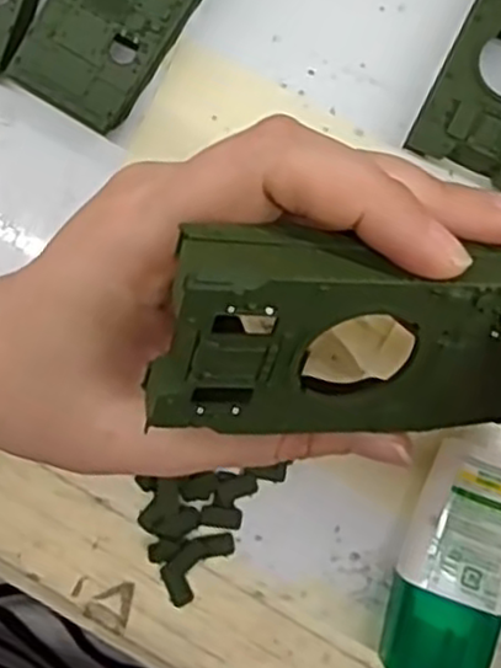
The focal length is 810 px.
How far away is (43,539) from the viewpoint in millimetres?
293

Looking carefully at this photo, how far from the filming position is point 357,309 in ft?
0.535

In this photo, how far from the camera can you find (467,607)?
0.895 feet

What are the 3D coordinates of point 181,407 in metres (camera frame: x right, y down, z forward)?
(-0.015, 0.015, 0.173)

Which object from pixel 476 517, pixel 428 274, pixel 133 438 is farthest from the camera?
pixel 476 517

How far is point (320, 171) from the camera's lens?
0.154 m

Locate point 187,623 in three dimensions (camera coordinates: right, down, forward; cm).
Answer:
(-2.2, 9.6, 29.3)

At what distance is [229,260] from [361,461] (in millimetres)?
156

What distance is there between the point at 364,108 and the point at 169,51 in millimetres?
77

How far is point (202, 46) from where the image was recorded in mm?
295

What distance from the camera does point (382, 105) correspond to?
0.296m

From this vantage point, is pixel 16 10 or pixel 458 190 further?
pixel 16 10

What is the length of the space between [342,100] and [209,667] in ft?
0.666

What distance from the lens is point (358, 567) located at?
0.970 feet

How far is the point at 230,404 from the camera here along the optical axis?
0.577 feet

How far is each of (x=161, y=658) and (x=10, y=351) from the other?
147 mm

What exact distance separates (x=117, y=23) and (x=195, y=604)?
20.4 cm

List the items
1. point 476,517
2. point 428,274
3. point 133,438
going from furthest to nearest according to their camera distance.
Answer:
point 476,517 → point 133,438 → point 428,274

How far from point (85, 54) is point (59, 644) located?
0.270 metres

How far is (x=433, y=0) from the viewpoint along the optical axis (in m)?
0.296

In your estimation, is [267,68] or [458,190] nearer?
[458,190]

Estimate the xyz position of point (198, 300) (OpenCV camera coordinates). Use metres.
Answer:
(-0.010, -0.006, 0.153)
